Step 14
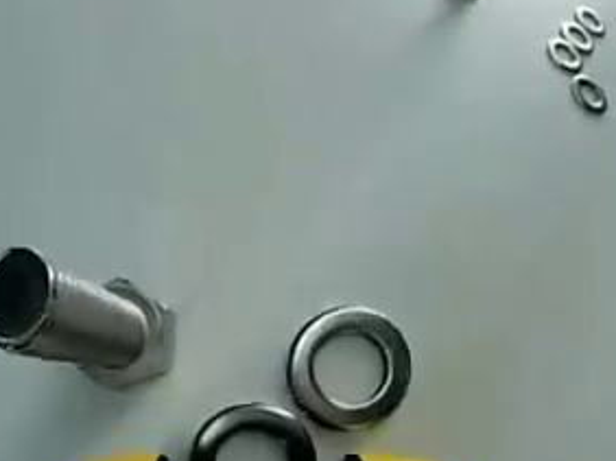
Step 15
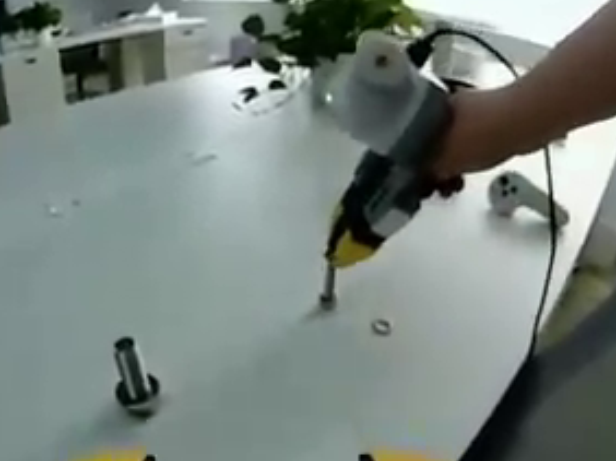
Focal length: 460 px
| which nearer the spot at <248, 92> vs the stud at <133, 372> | the stud at <133, 372> |
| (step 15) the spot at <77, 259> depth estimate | 492 mm |
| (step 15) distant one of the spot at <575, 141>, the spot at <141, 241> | the spot at <575, 141> |
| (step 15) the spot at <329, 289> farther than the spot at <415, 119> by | 138 mm |
